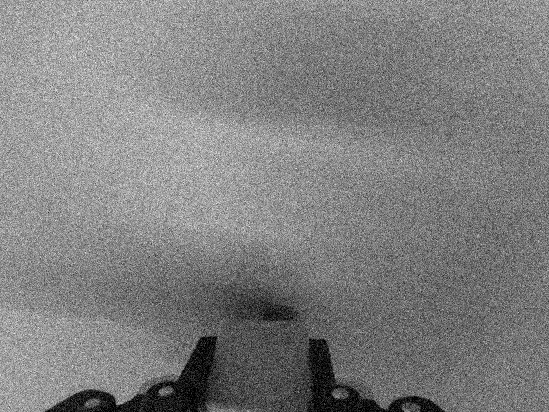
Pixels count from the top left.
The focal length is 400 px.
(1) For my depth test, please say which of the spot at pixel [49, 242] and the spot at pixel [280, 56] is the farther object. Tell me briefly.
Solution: The spot at pixel [49, 242], by depth.
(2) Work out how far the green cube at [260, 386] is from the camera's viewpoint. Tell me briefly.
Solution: It's roughly 123 mm from the lens.
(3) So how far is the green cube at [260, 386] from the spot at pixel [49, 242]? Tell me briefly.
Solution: About 98 mm, straight-line.
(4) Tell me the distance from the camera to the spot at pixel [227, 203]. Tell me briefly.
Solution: The depth is 140 mm.
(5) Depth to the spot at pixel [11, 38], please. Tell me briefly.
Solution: 126 mm, roughly.
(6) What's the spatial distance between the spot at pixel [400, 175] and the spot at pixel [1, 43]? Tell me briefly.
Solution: ~131 mm
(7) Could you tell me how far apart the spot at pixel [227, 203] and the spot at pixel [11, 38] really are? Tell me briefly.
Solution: Best guess: 82 mm.
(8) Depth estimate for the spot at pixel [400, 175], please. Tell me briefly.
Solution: Around 129 mm.
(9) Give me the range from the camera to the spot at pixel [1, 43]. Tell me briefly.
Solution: Close to 127 mm.
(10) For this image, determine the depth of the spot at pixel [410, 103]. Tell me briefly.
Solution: Approximately 120 mm.
